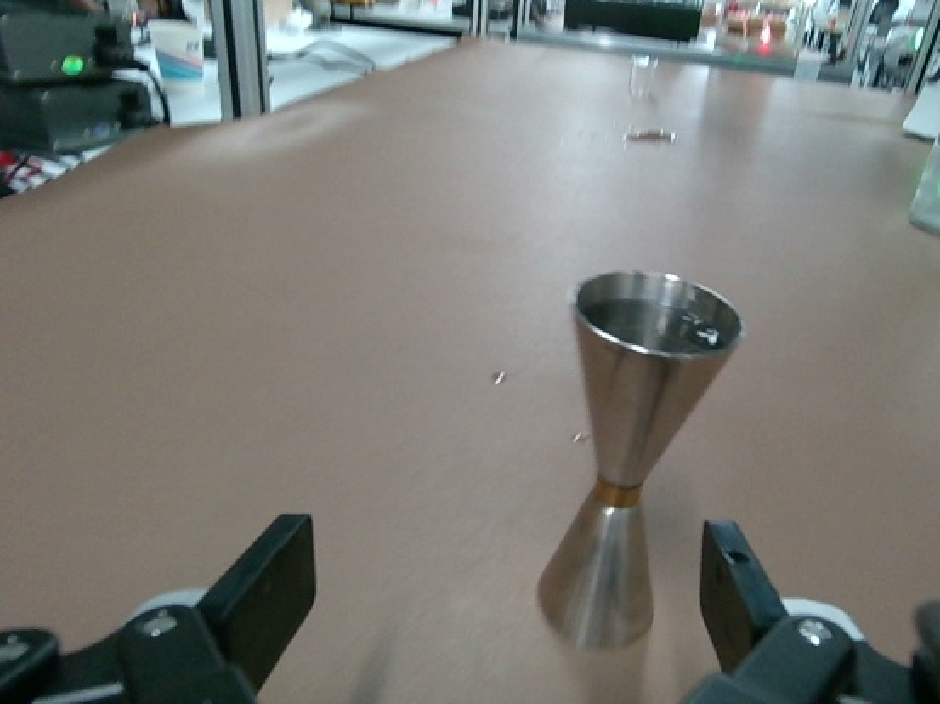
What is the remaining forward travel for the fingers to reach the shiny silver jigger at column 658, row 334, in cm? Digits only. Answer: 4.4
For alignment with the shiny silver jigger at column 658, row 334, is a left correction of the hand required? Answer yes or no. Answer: No.
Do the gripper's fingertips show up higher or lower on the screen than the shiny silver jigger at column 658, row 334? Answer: Lower.
